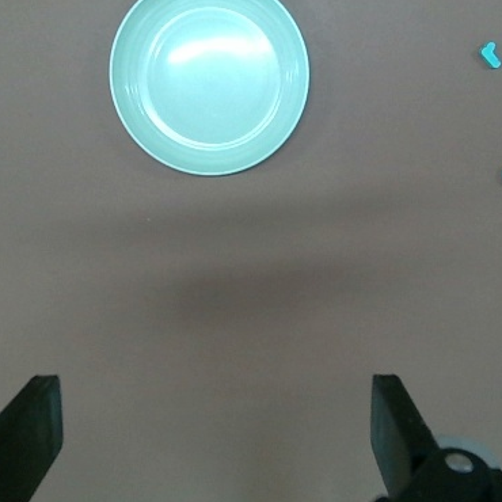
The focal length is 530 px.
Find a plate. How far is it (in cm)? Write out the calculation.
Location: (209, 53)
Opposite edges: (110, 73), (308, 73)
Size in the image = 308 - 110 = 198 px
Actual size ~ 19.7 cm
Depth = focal length * actual size / size in the image = 530 * 19.7 / 198 = 52.7 cm
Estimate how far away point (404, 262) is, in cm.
57.4
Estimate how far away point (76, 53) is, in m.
0.539
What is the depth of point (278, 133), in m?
0.535
